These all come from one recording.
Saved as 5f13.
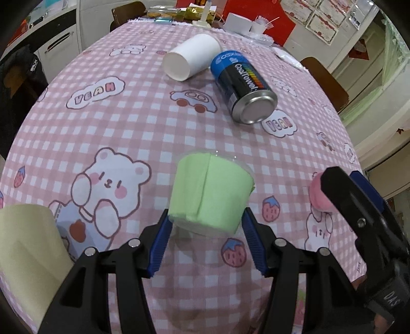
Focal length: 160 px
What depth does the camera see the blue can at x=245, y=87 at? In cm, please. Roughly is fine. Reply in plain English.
The blue can at x=245, y=87 lies at roughly 16 cm from the camera.

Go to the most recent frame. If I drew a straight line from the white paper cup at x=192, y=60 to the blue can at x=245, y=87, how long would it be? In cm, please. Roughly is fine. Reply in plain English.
The white paper cup at x=192, y=60 and the blue can at x=245, y=87 sit about 9 cm from each other.

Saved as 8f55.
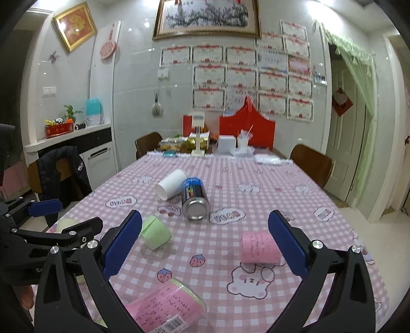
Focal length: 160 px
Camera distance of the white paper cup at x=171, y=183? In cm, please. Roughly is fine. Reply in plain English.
The white paper cup at x=171, y=183 lies at roughly 43 cm from the camera.

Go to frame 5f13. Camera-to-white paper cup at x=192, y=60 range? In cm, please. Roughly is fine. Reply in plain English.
The white paper cup at x=192, y=60 is at a depth of 18 cm.

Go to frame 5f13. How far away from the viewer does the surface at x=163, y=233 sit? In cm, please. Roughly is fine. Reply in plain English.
The surface at x=163, y=233 lies at roughly 9 cm from the camera.

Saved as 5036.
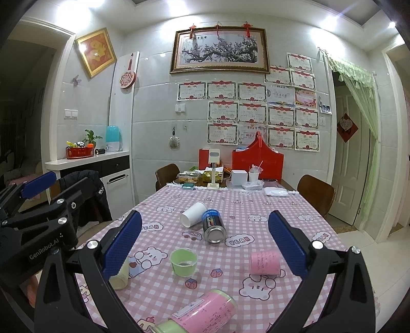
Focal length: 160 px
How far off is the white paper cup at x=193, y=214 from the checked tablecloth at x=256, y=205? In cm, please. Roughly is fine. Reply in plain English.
The segment joining the checked tablecloth at x=256, y=205 and the white paper cup at x=193, y=214 has a length of 34 cm.

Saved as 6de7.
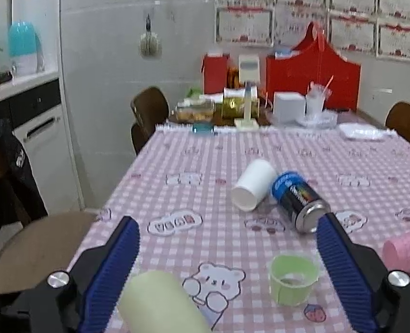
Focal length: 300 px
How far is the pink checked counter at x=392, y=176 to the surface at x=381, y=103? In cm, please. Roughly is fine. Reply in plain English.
The estimated distance from the surface at x=381, y=103 to the pink checked counter at x=392, y=176 is 93 cm.

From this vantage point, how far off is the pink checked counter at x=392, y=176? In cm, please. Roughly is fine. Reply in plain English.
In camera coordinates, the pink checked counter at x=392, y=176 has a depth of 62 cm.

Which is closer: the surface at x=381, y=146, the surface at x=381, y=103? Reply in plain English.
Between the surface at x=381, y=146 and the surface at x=381, y=103, the lens is nearest to the surface at x=381, y=146.

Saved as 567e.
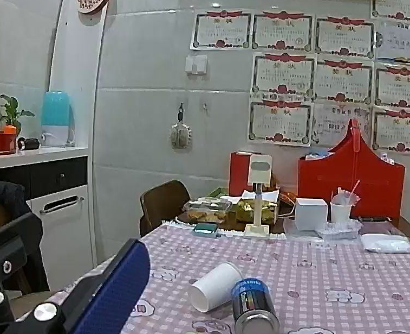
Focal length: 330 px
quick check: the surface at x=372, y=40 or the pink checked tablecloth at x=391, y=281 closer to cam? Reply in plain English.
Between the surface at x=372, y=40 and the pink checked tablecloth at x=391, y=281, the one more in the foreground is the pink checked tablecloth at x=391, y=281.

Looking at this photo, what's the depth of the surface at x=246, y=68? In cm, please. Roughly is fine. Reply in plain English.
The camera is separated from the surface at x=246, y=68 by 143 cm.

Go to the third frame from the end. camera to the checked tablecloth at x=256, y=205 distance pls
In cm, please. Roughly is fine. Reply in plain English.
The range from the camera to the checked tablecloth at x=256, y=205 is 70 cm.

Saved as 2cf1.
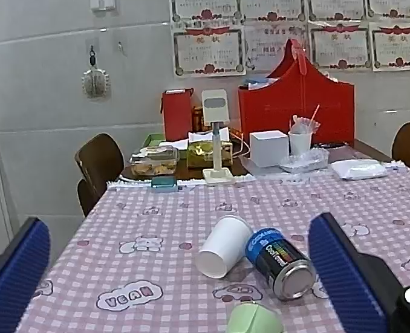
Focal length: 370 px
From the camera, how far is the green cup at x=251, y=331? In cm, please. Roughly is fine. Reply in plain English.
The picture puts the green cup at x=251, y=331 at a depth of 36 cm.

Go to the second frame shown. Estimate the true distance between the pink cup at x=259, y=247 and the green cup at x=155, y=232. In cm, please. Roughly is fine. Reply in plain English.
The actual distance between the pink cup at x=259, y=247 and the green cup at x=155, y=232 is close to 18 cm.

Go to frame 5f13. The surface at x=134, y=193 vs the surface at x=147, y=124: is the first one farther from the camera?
Nope.

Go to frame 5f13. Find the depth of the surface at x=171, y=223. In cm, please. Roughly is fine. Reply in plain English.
Seen from the camera, the surface at x=171, y=223 lies at a depth of 11 cm.

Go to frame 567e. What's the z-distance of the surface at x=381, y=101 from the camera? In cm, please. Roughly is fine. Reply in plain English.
From the lens, the surface at x=381, y=101 is about 126 cm away.

